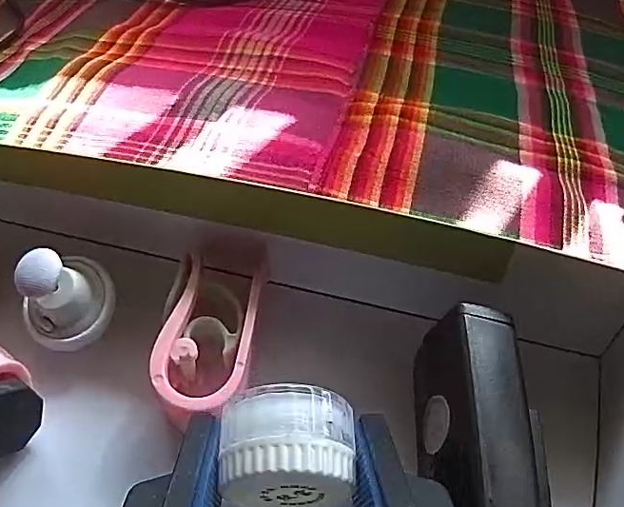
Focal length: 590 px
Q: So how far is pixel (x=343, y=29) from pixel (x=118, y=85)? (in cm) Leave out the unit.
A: 11.1
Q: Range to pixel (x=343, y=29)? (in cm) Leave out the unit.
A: 26.8
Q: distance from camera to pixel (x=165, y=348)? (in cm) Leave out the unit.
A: 12.7
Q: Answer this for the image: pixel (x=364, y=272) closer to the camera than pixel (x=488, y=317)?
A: no
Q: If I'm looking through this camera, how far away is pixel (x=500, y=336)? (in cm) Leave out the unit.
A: 12.1
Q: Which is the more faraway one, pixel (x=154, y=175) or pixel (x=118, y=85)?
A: pixel (x=118, y=85)
